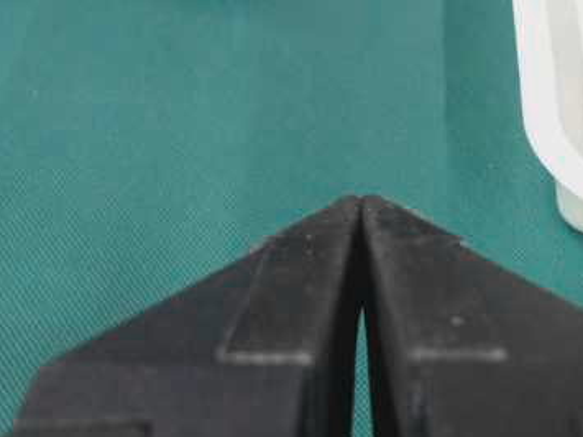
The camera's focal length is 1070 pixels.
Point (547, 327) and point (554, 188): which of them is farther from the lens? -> point (554, 188)
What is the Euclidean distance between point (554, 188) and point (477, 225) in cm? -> 3.5
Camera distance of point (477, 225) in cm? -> 32.6
